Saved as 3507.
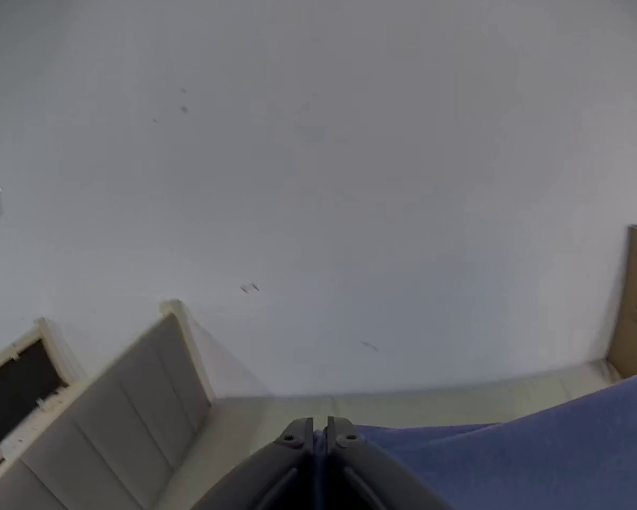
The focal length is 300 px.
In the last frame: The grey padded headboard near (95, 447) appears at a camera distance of 17.1 in.
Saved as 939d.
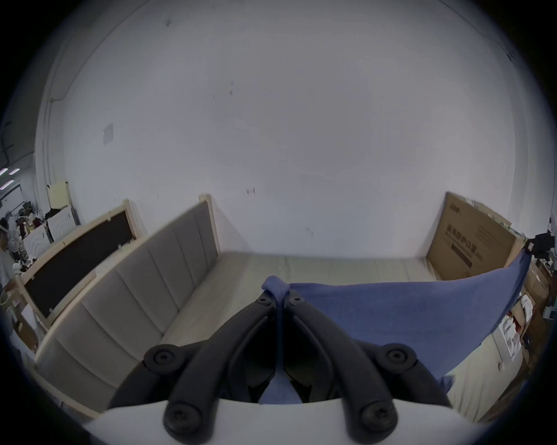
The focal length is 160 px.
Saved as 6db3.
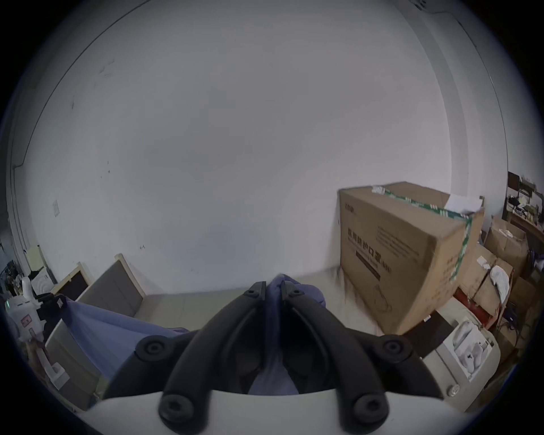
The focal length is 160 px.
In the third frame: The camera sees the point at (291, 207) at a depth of 32.2 in.
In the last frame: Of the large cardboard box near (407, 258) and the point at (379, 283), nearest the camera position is the large cardboard box near (407, 258).
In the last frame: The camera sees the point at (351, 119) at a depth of 26.5 in.
